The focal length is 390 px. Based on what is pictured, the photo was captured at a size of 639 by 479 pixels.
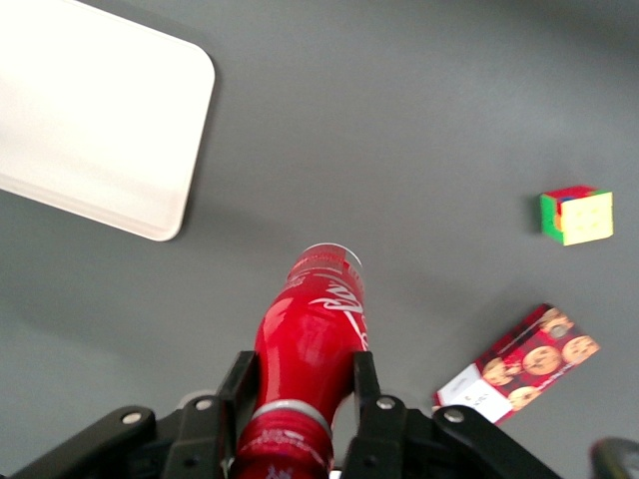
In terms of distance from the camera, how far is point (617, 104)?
0.482 metres

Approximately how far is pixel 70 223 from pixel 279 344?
21.38 inches

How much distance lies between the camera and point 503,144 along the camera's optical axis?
501 mm

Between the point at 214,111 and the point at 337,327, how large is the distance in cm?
42.8

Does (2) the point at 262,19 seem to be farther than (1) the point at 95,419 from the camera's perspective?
No

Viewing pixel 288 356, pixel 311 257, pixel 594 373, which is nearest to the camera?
pixel 288 356

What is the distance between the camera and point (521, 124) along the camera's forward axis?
1.616ft

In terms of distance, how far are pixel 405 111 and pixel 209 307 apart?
402 millimetres

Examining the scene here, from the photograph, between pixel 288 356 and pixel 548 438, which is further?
pixel 548 438

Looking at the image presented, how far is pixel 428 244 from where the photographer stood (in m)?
0.547

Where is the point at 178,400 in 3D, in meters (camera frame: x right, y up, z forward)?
(-0.247, -0.272, 0.646)

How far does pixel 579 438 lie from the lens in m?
0.641

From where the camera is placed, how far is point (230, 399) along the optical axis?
0.115 metres

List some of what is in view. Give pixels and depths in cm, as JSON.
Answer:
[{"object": "red cookie box", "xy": [516, 364], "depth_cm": 55.9}, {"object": "colourful cube", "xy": [576, 215], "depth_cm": 47.2}, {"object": "red coke bottle", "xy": [312, 329], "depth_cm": 15.1}, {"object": "pale pink tray", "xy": [90, 120], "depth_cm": 50.9}]

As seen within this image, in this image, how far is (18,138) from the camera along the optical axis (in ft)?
1.703

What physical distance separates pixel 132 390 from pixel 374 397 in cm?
66.4

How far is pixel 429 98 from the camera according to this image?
487 mm

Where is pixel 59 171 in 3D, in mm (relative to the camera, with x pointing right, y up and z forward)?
(-369, 96, 532)
